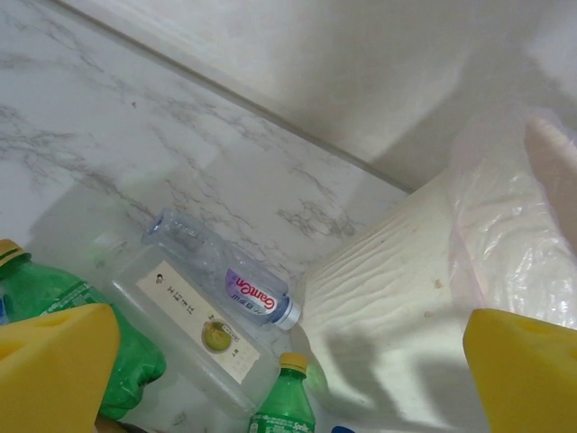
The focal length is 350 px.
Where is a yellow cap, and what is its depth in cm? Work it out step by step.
Position in the image: (295, 361)
Edge pixels: (279, 357), (306, 364)
Apparent size = sqrt((306 - 279)^2 + (364 - 357)^2) = 28 px
Physical size: about 2.9 cm
Distance from the camera = focal length * physical size / apparent size = 350 * 2.9 / 28 = 36.2 cm
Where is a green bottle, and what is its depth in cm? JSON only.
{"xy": [285, 412], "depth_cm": 31.5}
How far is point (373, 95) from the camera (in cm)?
57.0
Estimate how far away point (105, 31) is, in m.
0.470
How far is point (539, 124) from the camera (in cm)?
31.5
